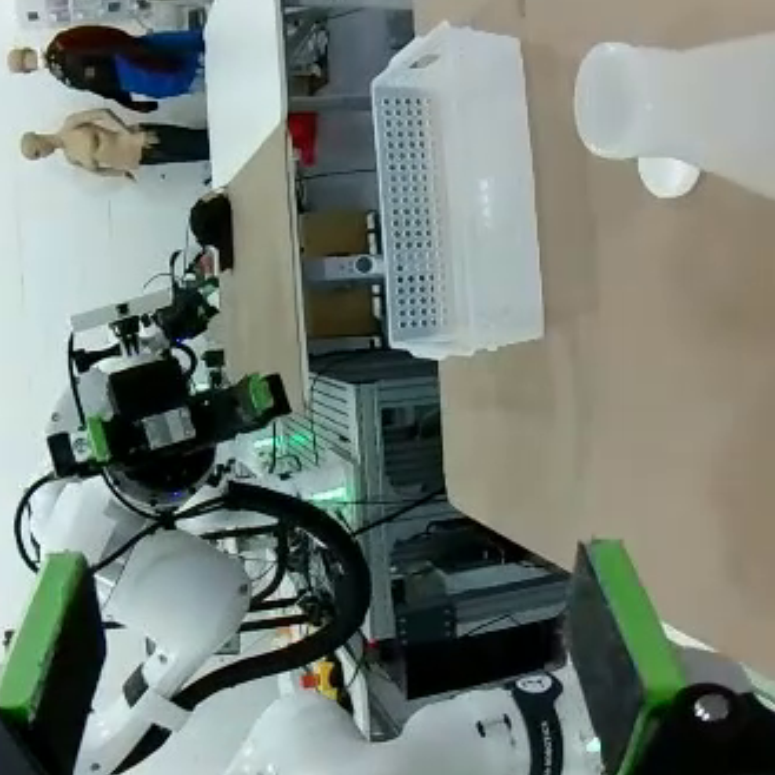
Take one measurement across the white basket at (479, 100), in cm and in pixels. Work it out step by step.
Real size ≈ 28.0 cm
Edges: (443, 24), (468, 353)
Size in the image = sqrt((468 - 443)^2 + (353 - 24)^2) = 330 px
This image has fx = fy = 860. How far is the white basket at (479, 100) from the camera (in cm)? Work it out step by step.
Depth = focal length * real size / size in the image = 860 * 28.0 / 330 = 73.0 cm
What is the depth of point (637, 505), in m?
0.588
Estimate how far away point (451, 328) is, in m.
0.877
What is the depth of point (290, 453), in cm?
232.0
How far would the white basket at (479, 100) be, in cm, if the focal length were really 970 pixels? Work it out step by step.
Depth = focal length * real size / size in the image = 970 * 28.0 / 330 = 82.3 cm
